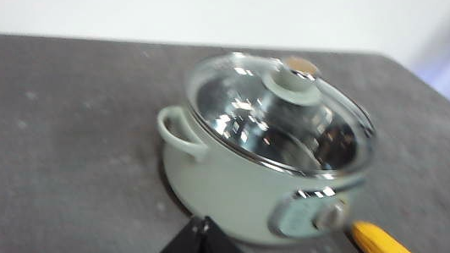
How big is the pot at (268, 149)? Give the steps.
Real size ≈ 23.7 cm
Edge pixels: (165, 141), (371, 158)
Size in pixels = √((371 - 165)² + (158 - 141)²) = 207 px
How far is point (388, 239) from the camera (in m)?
0.483
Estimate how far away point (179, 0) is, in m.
0.791
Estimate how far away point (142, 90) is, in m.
0.666
